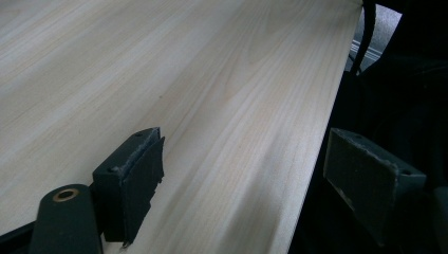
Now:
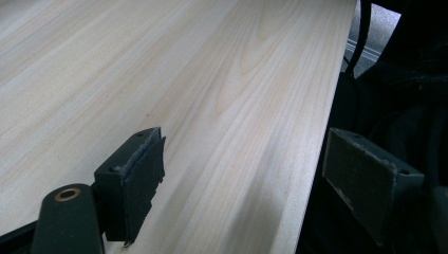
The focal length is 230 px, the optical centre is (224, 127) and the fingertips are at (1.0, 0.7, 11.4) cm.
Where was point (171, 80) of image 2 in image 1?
[183, 68]
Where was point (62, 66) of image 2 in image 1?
[74, 57]
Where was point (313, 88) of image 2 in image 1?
[318, 78]
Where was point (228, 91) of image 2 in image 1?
[237, 78]
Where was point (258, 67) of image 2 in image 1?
[266, 57]
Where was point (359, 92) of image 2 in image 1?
[363, 90]
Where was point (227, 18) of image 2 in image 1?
[238, 11]
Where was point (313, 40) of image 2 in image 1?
[321, 34]
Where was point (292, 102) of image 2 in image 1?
[297, 91]
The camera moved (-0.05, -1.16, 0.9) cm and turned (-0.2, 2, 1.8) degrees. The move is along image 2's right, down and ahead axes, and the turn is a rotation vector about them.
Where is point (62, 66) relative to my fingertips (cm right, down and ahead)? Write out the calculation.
Same point in image 1: (74, 57)
Lens distortion: small
Corrected for the turn = (74, 57) rotated by (0.2, -2, -1.8) degrees = (60, 59)
Shift in y = 59 − 66 = -7 px, too small to triangulate
Depth ≈ 14.9 cm
Right of the camera = (x − centre x) × depth ÷ focal length = (62 − 224) × 14.9 ÷ 230 = -10.5 cm
Down from the camera = (y − centre y) × depth ÷ focal length = (66 − 127) × 14.9 ÷ 230 = -4.0 cm
From the fingertips = (right, down, depth) − fingertips = (-10.5, -4.0, 14.9) − (1.0, 0.7, 11.4) = (-11.5, -4.7, 3.5) cm
Is that point where the fingertips would close? no
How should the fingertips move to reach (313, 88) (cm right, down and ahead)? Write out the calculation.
Same point in image 1: (318, 78)
Lens distortion: small
Corrected for the turn = (318, 78) rotated by (0.2, -2, -1.8) degrees = (307, 75)
Shift in y = 75 − 88 = -13 px
Pixels from centre = 75 − 127 = -52 px
Depth = (focal length × move down − pixels from centre × move ahead) ÷ shift = (230 × (-1.16) − (-52) × 0.9) ÷ (-13) = (-266.8 − (-46.8)) ÷ (-13) = -220 ÷ (-13) = 16.9 cm
Right of the camera = (x − centre x) × depth ÷ focal length = (313 − 224) × 16.9 ÷ 230 = 6.5 cm
Down from the camera = (y − centre y) × depth ÷ focal length = (88 − 127) × 16.9 ÷ 230 = -2.9 cm
From the fingertips = (right, down, depth) − fingertips = (6.5, -2.9, 16.9) − (1.0, 0.7, 11.4) = (5.5, -3.6, 5.5) cm
Is that point where the fingertips would close? no
